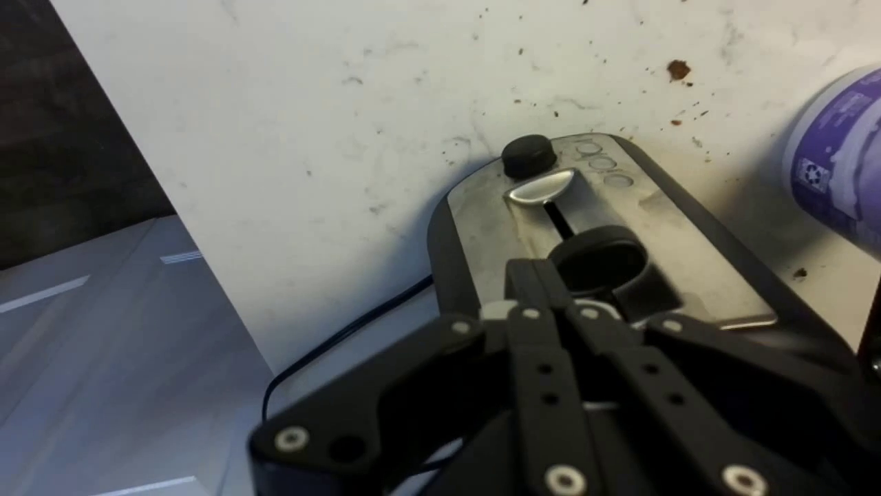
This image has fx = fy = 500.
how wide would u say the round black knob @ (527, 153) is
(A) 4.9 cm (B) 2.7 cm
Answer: (B)
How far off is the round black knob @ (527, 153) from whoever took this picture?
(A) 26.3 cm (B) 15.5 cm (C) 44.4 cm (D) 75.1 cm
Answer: (A)
